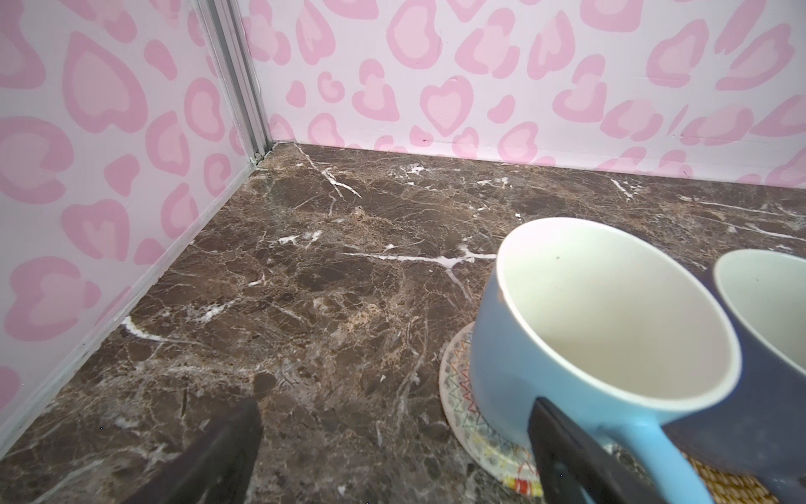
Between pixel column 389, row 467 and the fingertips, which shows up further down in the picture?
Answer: pixel column 389, row 467
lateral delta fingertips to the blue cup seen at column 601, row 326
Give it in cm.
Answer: right: 11
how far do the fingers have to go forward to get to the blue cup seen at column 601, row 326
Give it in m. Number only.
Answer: 0.05
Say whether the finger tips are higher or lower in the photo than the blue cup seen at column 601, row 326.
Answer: lower
